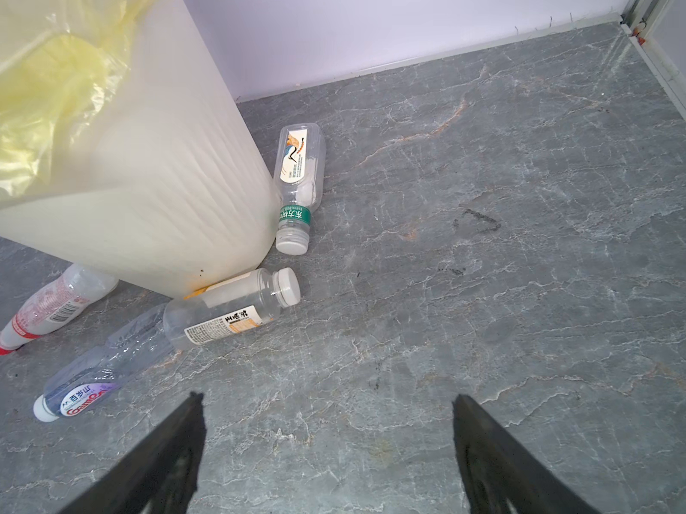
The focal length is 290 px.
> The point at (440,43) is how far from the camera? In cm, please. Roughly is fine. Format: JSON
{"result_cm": 48}
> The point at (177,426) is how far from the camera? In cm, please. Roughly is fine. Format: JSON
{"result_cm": 8}
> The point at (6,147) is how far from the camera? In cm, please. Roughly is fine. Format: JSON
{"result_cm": 14}
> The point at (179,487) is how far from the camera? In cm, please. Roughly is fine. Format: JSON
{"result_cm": 8}
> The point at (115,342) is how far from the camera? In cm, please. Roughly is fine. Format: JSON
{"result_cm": 31}
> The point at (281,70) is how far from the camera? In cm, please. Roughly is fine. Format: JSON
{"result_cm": 52}
